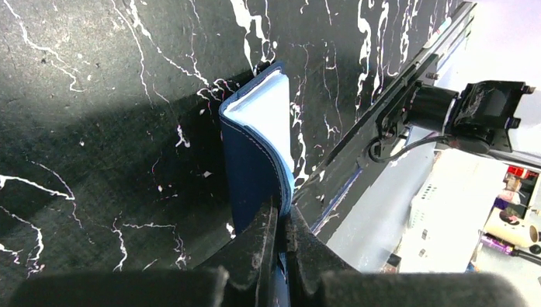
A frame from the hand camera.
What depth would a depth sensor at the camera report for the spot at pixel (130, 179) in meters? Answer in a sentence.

I'd say 0.178 m.

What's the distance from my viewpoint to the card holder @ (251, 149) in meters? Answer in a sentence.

The depth is 0.155 m.

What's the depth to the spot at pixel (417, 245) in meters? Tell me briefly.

0.842 m, roughly.

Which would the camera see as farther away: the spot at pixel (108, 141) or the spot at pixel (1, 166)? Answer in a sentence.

The spot at pixel (108, 141), it's more distant.

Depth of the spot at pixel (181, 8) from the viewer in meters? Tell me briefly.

0.169 m, roughly.

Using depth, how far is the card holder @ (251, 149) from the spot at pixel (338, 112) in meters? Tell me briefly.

Close to 0.203 m.

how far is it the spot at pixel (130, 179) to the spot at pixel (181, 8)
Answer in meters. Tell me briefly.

approx 0.090 m

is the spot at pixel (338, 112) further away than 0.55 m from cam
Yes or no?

no

